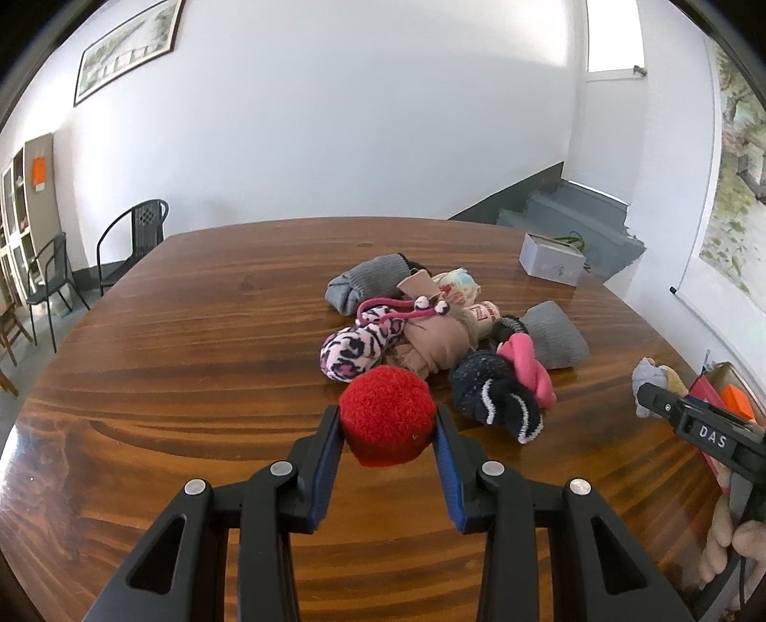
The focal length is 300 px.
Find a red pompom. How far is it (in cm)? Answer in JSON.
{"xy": [387, 406], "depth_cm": 10.0}
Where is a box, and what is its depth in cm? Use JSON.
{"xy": [544, 258], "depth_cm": 44.1}
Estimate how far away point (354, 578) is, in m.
0.120
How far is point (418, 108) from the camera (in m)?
1.345
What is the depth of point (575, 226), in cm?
129.9
